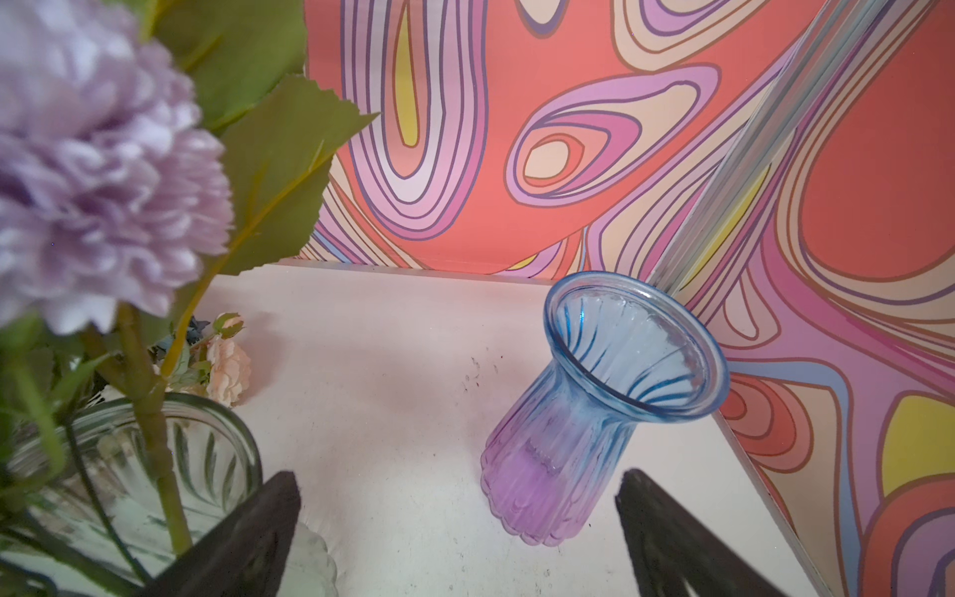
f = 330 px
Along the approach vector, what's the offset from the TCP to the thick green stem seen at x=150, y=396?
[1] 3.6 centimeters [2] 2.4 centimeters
1
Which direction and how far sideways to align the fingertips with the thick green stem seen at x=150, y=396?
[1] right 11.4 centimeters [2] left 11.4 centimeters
2
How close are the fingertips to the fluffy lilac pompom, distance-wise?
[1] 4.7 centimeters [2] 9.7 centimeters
2
